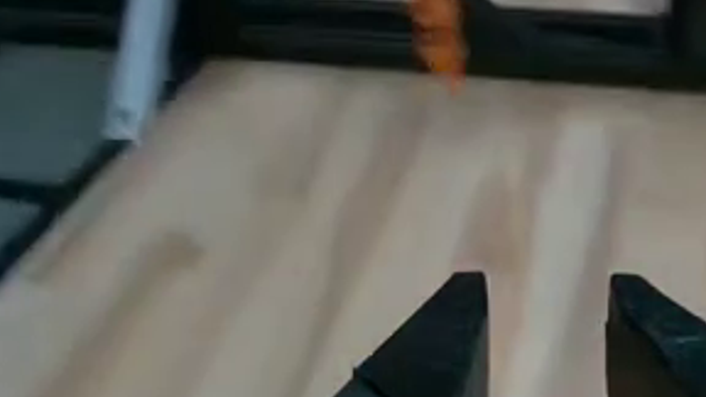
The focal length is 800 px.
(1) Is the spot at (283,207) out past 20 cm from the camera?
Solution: Yes
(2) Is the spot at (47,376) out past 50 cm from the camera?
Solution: No
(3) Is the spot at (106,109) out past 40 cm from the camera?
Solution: Yes
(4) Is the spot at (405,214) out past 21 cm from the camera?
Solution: Yes
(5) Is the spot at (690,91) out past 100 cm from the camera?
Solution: No
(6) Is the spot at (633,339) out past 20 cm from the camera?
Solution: No
